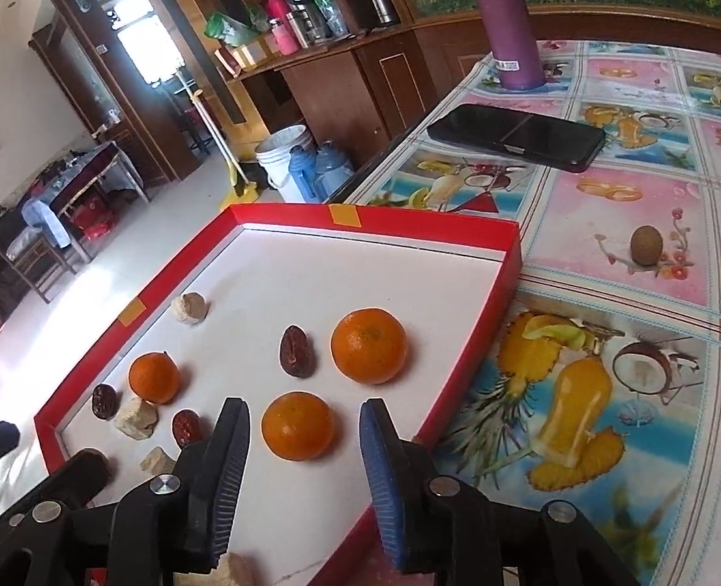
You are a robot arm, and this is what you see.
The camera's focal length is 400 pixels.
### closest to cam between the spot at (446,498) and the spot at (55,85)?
Looks like the spot at (446,498).

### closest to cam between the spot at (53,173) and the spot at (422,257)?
Looks like the spot at (422,257).

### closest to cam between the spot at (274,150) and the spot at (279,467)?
Looks like the spot at (279,467).

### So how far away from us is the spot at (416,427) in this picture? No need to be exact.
0.17 meters from the camera.

